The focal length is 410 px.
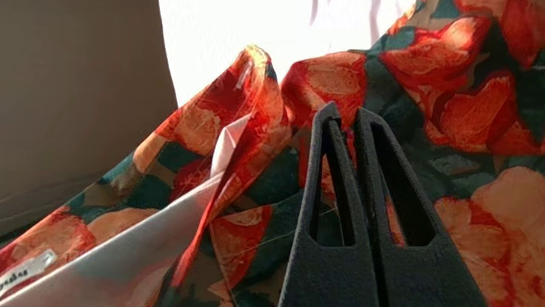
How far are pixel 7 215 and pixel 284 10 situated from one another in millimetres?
990

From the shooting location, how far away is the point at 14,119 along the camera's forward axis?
1.193 meters

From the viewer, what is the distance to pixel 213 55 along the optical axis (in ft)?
2.027

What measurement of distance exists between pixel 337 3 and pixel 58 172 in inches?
43.82

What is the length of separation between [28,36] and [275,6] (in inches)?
35.71

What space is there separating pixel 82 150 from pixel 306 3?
1.041m

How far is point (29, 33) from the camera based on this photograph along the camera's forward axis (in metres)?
1.120

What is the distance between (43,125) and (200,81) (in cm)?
73.6

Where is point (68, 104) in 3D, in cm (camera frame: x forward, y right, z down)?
(124.1, -57.8, -14.3)

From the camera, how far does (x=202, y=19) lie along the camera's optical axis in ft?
2.031

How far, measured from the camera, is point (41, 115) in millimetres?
1195

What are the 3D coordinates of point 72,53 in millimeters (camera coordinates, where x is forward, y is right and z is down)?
(1192, -547, -278)

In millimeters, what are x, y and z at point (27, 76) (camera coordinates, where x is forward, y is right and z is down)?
(1167, -649, -207)

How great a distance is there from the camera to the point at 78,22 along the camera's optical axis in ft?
3.778

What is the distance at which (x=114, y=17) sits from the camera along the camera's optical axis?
121.3cm

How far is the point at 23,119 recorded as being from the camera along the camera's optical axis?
118.6cm

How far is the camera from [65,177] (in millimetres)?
1283
